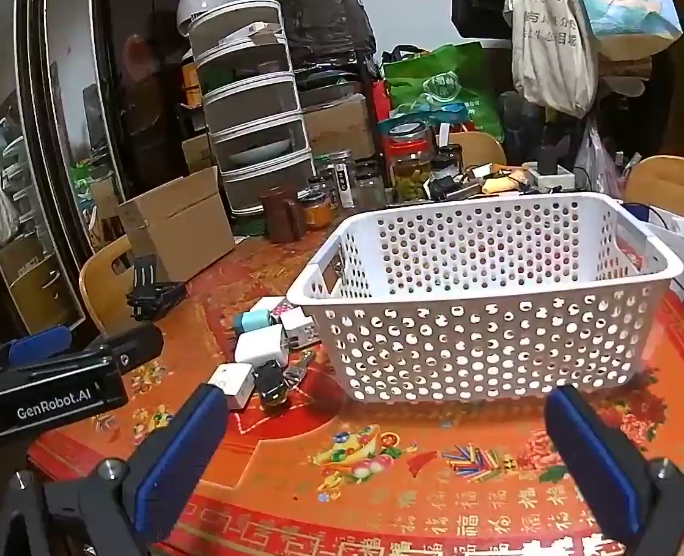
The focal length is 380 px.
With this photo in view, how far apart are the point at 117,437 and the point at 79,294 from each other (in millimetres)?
807

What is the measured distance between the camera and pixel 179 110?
1344mm

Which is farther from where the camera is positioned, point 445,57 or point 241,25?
point 445,57

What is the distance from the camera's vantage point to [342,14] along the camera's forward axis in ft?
3.598

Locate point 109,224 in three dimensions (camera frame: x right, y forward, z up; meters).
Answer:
(-1.283, 1.767, 0.288)

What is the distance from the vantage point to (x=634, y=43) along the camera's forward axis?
1.860ft

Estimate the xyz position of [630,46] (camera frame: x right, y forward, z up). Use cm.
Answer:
(68.1, 58.2, 57.9)

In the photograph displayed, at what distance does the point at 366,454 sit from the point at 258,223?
0.730m

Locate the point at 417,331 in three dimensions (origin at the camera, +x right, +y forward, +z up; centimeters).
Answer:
(5.3, 26.1, -3.8)

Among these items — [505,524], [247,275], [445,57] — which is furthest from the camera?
[445,57]

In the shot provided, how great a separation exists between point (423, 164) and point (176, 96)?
1160 mm

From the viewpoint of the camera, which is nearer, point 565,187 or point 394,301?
point 394,301

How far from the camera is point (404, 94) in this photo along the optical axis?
1250 mm

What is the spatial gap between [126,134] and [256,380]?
3.800ft

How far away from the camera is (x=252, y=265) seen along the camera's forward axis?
2.476ft

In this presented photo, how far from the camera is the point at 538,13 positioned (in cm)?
69.9

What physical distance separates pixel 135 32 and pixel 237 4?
70.0 cm

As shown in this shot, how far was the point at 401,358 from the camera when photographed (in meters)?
0.284

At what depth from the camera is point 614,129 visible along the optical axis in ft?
2.746

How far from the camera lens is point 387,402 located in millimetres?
320

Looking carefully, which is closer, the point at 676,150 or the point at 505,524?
the point at 505,524

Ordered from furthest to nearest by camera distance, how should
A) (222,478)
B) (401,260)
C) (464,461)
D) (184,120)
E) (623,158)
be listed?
(184,120), (623,158), (401,260), (222,478), (464,461)

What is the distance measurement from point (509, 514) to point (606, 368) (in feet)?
0.459
